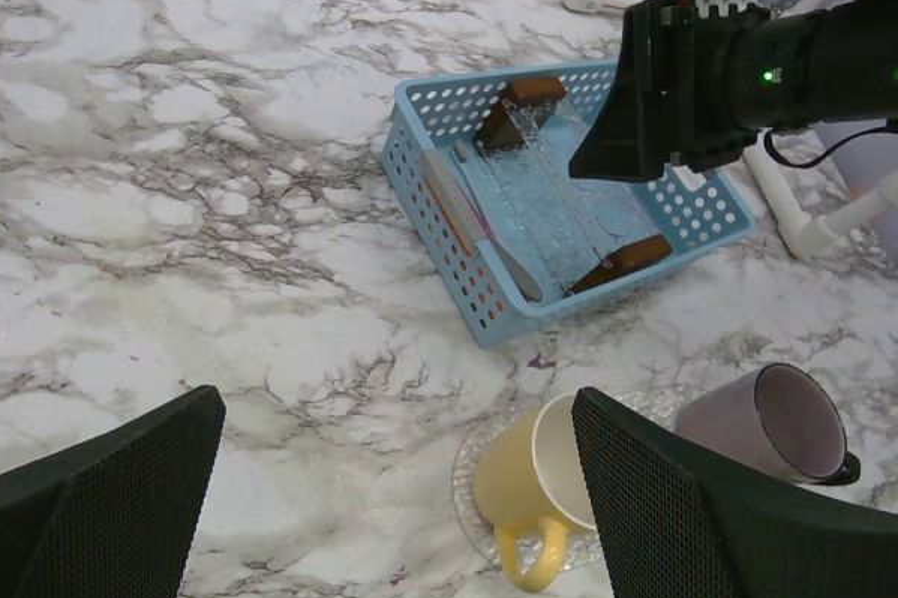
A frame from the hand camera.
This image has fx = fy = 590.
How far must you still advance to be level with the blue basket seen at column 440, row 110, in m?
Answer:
About 0.375 m.
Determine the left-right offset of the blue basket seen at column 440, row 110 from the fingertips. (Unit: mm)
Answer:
21 mm right.
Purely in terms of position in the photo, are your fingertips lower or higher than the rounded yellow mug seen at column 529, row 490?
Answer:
In the photo, the fingertips appear higher than the rounded yellow mug seen at column 529, row 490.
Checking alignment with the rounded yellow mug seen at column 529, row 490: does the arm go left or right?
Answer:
Easy: right.
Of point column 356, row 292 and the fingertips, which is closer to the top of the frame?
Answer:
Point column 356, row 292 is closer to the top edge than the fingertips.
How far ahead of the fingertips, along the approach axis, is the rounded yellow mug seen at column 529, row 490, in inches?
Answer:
About 2.3 in, forward only.
